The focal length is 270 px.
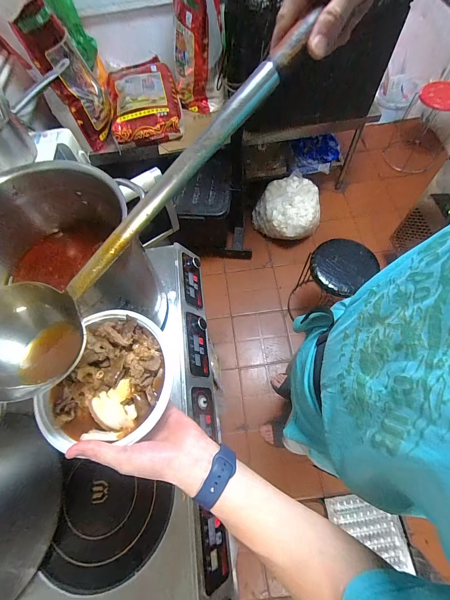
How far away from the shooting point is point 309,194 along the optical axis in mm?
1627

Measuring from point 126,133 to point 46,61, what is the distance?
36.0cm

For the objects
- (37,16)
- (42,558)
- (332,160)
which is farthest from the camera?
(332,160)

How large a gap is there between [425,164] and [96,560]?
275.0 centimetres

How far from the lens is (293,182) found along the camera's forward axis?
165.9cm

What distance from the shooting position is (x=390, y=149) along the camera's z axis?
209.7cm

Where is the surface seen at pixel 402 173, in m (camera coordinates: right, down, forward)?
(1.312, -0.940, 2.016)

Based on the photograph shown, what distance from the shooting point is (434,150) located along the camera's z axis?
204.8 centimetres

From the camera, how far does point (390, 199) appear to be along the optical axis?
6.688 ft

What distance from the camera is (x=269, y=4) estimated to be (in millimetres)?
937

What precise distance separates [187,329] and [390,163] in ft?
7.29

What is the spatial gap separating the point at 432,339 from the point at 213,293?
4.597ft

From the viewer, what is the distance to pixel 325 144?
1717mm

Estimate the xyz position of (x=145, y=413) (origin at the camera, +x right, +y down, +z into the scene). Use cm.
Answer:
(-9.3, 13.3, 31.7)

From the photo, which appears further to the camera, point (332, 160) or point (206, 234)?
point (332, 160)

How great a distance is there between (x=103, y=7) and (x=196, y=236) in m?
1.03

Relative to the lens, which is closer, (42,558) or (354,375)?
(354,375)

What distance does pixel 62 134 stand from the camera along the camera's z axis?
0.81 meters

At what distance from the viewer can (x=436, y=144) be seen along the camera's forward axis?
206.8cm

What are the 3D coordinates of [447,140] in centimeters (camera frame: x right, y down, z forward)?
(173.1, -123.5, 211.5)

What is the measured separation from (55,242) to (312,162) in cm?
170.4

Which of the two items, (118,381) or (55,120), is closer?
(118,381)

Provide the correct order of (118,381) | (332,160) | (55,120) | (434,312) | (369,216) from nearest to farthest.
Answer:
(434,312), (118,381), (55,120), (332,160), (369,216)
